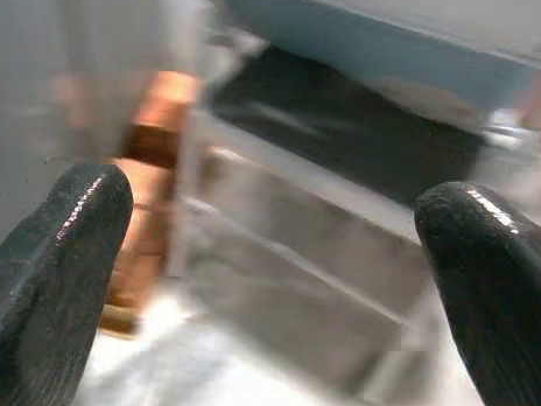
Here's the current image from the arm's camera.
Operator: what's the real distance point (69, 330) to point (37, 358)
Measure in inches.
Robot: 0.4 inches
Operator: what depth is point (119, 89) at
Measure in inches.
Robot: 31.3 inches
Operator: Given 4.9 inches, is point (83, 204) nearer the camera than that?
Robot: yes
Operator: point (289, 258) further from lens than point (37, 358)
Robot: yes
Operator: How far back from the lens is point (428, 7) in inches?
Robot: 16.9 inches
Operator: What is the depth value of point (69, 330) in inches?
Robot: 2.8 inches
